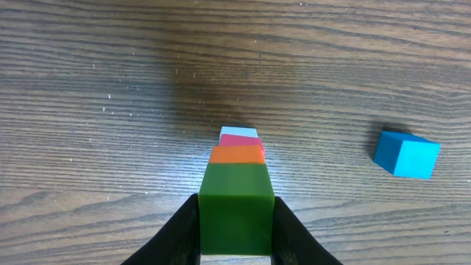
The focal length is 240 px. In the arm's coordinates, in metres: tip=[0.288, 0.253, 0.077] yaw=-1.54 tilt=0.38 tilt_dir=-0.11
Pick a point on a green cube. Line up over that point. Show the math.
Green cube: pixel (236, 193)
Where the gripper would land: (236, 206)
Gap right in the picture ≈ 0.000 m
Gap up in the picture ≈ 0.012 m
Picture right, in the arm's axes = (cos(yaw), sin(yaw)) = (cos(-1.54), sin(-1.54)) = (0.031, -1.000)
Picture up, in the arm's axes = (-sin(yaw), cos(yaw)) = (1.000, 0.031)
Move = gap right × picture right + gap up × picture up = 0.000 × (0.031, -1.000) + 0.012 × (1.000, 0.031) = (0.012, 0.000) m
Target = tip + move = (0.288, 0.253) + (0.012, 0.000) = (0.300, 0.253) m
Length of the move = √(0.012² + 0.000²) = 0.012 m
Lined up already (within 0.02 m)? 0.012 < 0.02, so yes
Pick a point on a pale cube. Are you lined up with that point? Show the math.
Pale cube: pixel (240, 132)
Where the gripper would land: (236, 206)
Gap right in the picture ≈ 0.002 m
Gap up in the picture ≈ 0.015 m
Picture right, in the arm's axes = (cos(yaw), sin(yaw)) = (cos(-1.54), sin(-1.54)) = (0.031, -1.000)
Picture up, in the arm's axes = (-sin(yaw), cos(yaw)) = (1.000, 0.031)
Move = gap right × picture right + gap up × picture up = 0.002 × (0.031, -1.000) + 0.015 × (1.000, 0.031) = (0.015, -0.002) m
Target = tip + move = (0.288, 0.253) + (0.015, -0.002) = (0.303, 0.251) m
Length of the move = √(0.015² + (-0.002)²) = 0.015 m
Lined up (within 0.02 m)? 0.015 < 0.02, so yes
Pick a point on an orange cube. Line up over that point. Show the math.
Orange cube: pixel (236, 154)
Where the gripper would land: (236, 206)
Gap right in the picture ≈ 0.000 m
Gap up in the picture ≈ 0.015 m
Picture right, in the arm's axes = (cos(yaw), sin(yaw)) = (cos(-1.54), sin(-1.54)) = (0.031, -1.000)
Picture up, in the arm's axes = (-sin(yaw), cos(yaw)) = (1.000, 0.031)
Move = gap right × picture right + gap up × picture up = 0.000 × (0.031, -1.000) + 0.015 × (1.000, 0.031) = (0.015, 0.000) m
Target = tip + move = (0.288, 0.253) + (0.015, 0.000) = (0.303, 0.253) m
Length of the move = √(0.015² + 0.000²) = 0.015 m
Lined up already (within 0.02 m)? 0.015 < 0.02, so yes
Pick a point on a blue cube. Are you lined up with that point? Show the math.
Blue cube: pixel (406, 154)
Where the gripper would land: (236, 206)
Gap right in the picture ≈ 0.114 m
Gap up in the picture ≈ 0.000 m
Picture right, in the arm's axes = (cos(yaw), sin(yaw)) = (cos(-1.54), sin(-1.54)) = (0.031, -1.000)
Picture up, in the arm's axes = (-sin(yaw), cos(yaw)) = (1.000, 0.031)
Move = gap right × picture right + gap up × picture up = 0.114 × (0.031, -1.000) + 0.000 × (1.000, 0.031) = (0.004, -0.114) m
Target = tip + move = (0.288, 0.253) + (0.004, -0.114) = (0.292, 0.139) m
Length of the move = √(0.004² + (-0.114)²) = 0.114 m
Lined up (within 0.02 m)? 0.114 ≥ 0.02, so no
